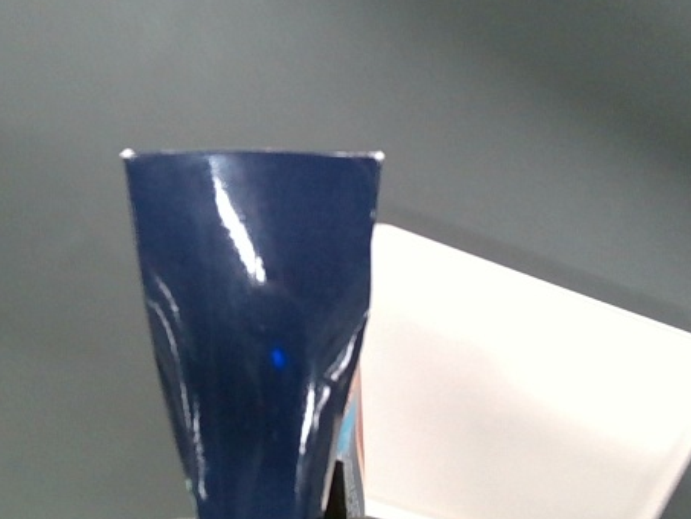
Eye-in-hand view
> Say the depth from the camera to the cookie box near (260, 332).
about 98 mm
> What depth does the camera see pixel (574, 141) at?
about 467 mm
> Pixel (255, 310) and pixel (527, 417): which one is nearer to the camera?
pixel (255, 310)
